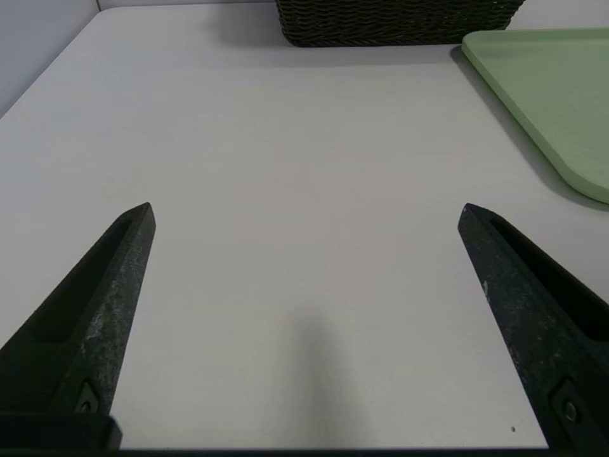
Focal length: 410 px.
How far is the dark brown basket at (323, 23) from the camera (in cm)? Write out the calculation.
Real size: about 23.1 cm
Opposite edges: (280, 23), (508, 23)
Apparent size = 508 - 280 = 228 px
Depth = focal length * real size / apparent size = 410 * 23.1 / 228 = 41.5 cm
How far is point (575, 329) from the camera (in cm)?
7.5
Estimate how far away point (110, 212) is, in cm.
26.8
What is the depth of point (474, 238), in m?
0.115
